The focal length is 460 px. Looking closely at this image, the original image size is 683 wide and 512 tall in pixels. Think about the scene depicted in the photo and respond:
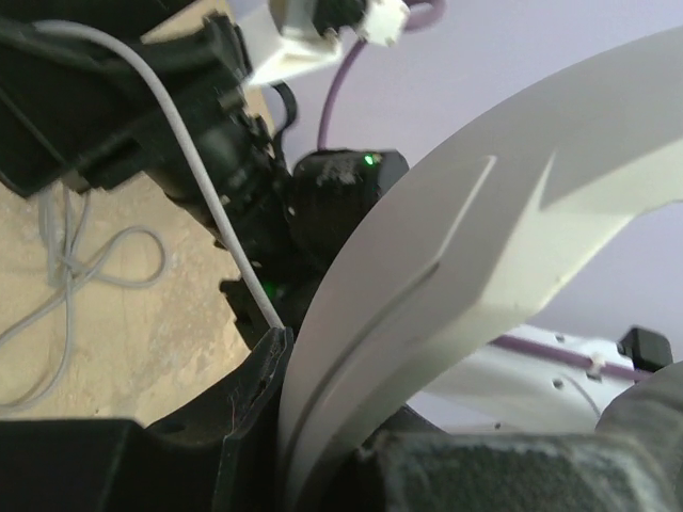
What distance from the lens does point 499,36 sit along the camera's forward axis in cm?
50.2

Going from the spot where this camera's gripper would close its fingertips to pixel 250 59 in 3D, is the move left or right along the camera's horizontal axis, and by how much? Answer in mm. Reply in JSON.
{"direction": "left", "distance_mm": 31}

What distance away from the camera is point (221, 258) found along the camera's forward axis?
52.9 centimetres

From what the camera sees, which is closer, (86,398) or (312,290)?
(312,290)

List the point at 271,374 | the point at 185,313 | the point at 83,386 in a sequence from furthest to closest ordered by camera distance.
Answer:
1. the point at 185,313
2. the point at 83,386
3. the point at 271,374

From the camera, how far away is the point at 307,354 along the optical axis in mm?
79

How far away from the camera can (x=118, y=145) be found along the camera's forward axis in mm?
185

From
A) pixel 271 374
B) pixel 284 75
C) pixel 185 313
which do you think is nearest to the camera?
pixel 271 374

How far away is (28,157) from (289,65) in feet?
0.376

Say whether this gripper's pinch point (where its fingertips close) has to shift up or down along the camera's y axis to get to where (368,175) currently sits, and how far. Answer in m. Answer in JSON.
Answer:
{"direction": "up", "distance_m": 0.064}

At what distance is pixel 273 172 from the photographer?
249 millimetres

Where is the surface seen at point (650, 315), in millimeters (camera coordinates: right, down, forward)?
(377, 72, 558)

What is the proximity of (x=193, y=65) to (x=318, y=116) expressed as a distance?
477mm

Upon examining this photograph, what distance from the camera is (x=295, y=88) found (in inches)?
24.38

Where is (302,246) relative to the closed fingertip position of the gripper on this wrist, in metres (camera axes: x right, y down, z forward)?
(-0.012, -0.031, 0.102)

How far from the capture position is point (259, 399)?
85mm

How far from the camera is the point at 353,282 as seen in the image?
0.255 feet

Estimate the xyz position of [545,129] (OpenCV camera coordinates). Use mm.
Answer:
(28, -17, 62)

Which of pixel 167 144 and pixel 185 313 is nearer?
pixel 167 144

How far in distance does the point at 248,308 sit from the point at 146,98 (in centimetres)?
14.0

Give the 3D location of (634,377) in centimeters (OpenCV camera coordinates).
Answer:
(17.1, 7.1, 26.6)

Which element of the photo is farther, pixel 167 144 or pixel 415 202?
pixel 167 144

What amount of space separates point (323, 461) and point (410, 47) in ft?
1.832

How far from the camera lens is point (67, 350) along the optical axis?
368 mm

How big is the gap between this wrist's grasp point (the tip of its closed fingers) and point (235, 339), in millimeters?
409

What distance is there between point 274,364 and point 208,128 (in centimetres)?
13.4
